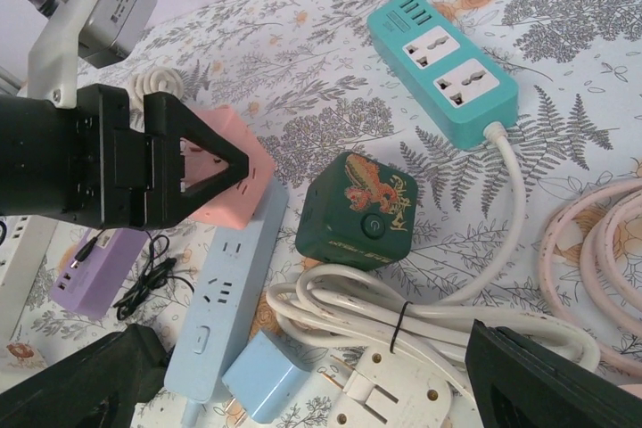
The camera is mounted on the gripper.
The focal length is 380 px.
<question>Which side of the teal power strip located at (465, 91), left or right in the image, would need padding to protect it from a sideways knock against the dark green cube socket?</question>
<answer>left</answer>
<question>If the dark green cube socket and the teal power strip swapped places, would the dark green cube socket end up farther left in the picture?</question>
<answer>no</answer>
